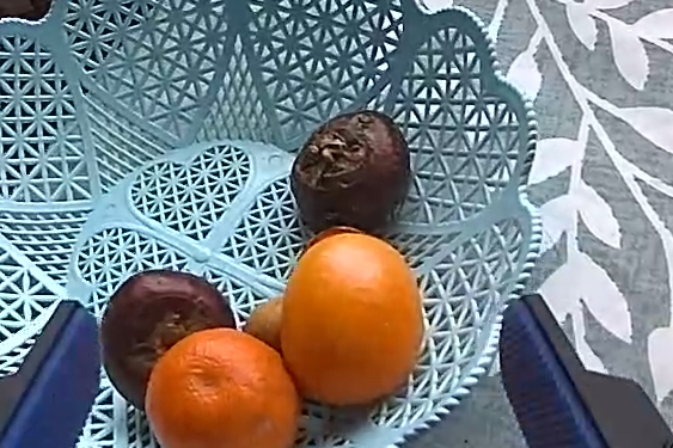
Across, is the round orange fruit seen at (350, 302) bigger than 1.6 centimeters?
Yes
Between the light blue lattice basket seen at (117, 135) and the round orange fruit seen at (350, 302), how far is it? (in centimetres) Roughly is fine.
14 centimeters
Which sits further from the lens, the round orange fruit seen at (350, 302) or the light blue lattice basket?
The light blue lattice basket
